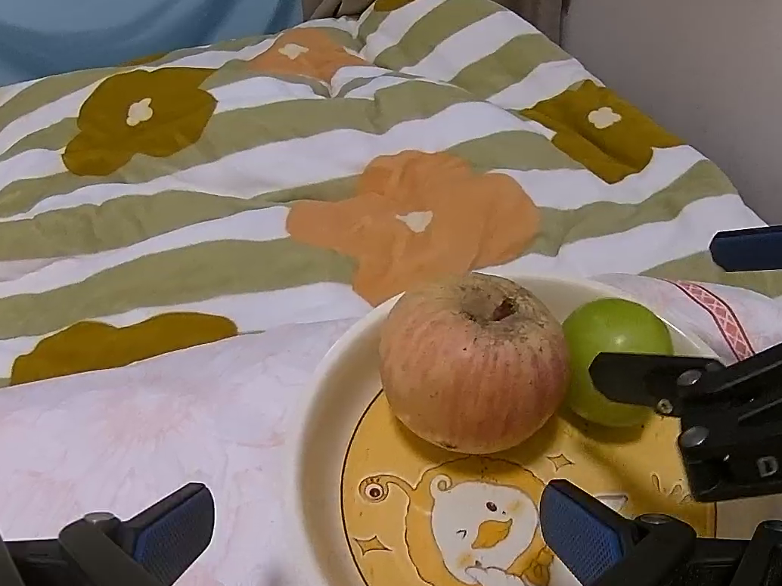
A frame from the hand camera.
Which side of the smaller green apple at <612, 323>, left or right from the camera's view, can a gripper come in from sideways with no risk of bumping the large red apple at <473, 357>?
Right
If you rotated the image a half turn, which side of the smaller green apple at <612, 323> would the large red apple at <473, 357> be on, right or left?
Right
